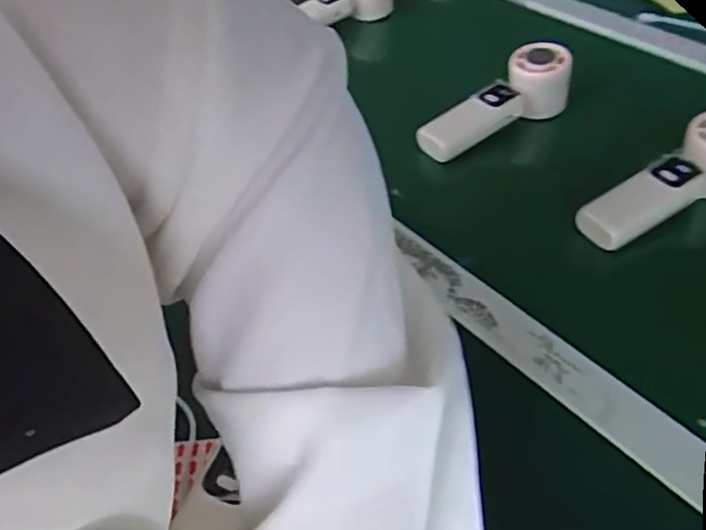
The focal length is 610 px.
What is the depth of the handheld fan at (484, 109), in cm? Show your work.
Edge pixels: (436, 161), (570, 52)
Actual size ≈ 16.8 cm
Apparent size = √((570 - 436)² + (161 - 52)²) = 173 px
Depth = focal length × actual size / apparent size = 610 × 16.8 / 173 = 59.2 cm
